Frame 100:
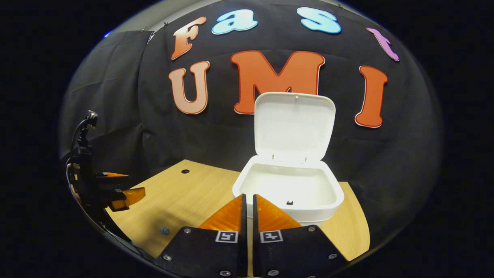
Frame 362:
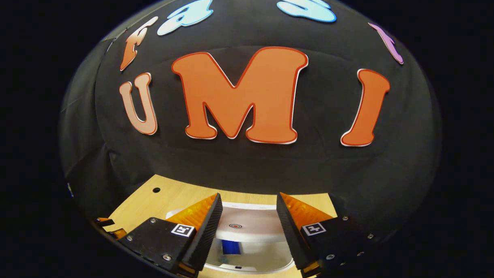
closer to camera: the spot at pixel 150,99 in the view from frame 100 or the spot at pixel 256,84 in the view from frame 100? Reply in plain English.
Comparing the spot at pixel 150,99 in the view from frame 100 with the spot at pixel 256,84 in the view from frame 100, the nearer to the camera is the spot at pixel 256,84 in the view from frame 100.
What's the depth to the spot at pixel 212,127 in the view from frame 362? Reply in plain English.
The z-distance from the camera to the spot at pixel 212,127 in the view from frame 362 is 36.1 cm.
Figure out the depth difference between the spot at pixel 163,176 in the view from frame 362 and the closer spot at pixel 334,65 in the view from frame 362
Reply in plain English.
Behind the spot at pixel 334,65 in the view from frame 362, at a greater camera distance, sits the spot at pixel 163,176 in the view from frame 362, by 42.0 cm.
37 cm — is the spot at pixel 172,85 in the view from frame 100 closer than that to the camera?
No
